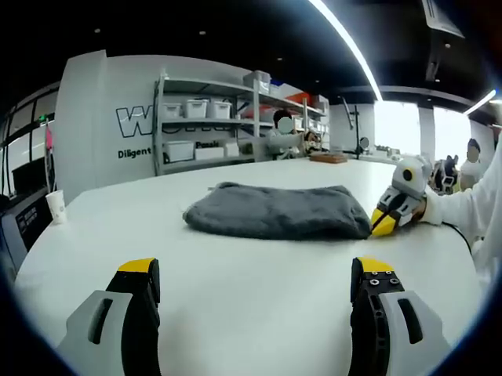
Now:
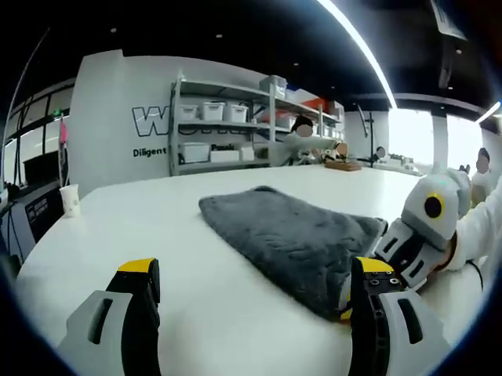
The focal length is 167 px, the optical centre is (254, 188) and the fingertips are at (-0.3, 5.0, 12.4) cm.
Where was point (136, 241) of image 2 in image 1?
[125, 243]
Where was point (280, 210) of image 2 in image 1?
[267, 202]
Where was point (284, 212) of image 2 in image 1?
[271, 204]
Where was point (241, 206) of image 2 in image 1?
[228, 201]
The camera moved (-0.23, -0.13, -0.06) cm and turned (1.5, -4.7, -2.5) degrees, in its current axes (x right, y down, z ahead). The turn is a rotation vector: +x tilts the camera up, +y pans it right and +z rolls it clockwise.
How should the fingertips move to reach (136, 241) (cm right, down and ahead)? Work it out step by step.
In image 1: (125, 243)
Lens distortion: too large to triangulate
Estimated depth: about 21.9 cm
Right of the camera: about -19.8 cm
Down from the camera: about 9.1 cm
From the fingertips = (right, down, depth) - fingertips = (-19.8, 9.1, 21.9) - (-0.3, 5.0, 12.4) = (-19.5, 4.1, 9.5) cm
Between the fingers? no
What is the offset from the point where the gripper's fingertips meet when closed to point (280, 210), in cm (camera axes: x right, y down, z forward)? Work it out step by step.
In image 1: (267, 202)
Lens distortion: small
Without the rotation = (267, 202) rotated by (-1.5, 4.7, 2.5) degrees = (280, 207)
Shift in y = 207 - 210 = -3 px, too small to triangulate
Estimated depth: about 30.7 cm
Right of the camera: about 4.9 cm
Down from the camera: about 4.2 cm
From the fingertips = (right, down, depth) - fingertips = (4.9, 4.2, 30.7) - (-0.3, 5.0, 12.4) = (5.2, -0.8, 18.3) cm
Between the fingers? no
